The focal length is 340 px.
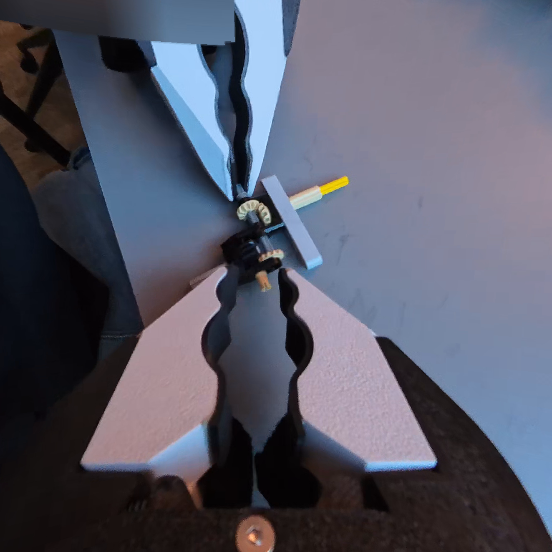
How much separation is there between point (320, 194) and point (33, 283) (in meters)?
0.22

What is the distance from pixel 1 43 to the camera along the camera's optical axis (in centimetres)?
141.2

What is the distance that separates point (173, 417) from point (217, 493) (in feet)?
0.31

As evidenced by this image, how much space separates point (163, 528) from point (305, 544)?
0.83 inches

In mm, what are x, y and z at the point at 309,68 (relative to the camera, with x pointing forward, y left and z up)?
(208, -19, 118)

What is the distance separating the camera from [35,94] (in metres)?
1.17

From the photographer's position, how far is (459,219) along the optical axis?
164 millimetres

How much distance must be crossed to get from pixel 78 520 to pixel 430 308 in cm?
14.6

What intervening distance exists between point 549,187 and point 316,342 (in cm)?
14.6

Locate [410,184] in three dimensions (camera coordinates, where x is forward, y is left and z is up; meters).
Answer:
(0.174, -0.066, 0.044)

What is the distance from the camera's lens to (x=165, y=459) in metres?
0.06

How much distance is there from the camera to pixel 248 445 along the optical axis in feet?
0.47

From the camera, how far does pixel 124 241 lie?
0.19 m

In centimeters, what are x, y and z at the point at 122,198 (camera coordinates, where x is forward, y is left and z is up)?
(19.8, 9.0, 4.4)

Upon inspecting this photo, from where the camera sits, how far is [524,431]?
131 mm

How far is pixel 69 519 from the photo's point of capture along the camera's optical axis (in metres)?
0.05

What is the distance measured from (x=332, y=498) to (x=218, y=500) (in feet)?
0.35

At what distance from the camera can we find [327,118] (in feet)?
0.64
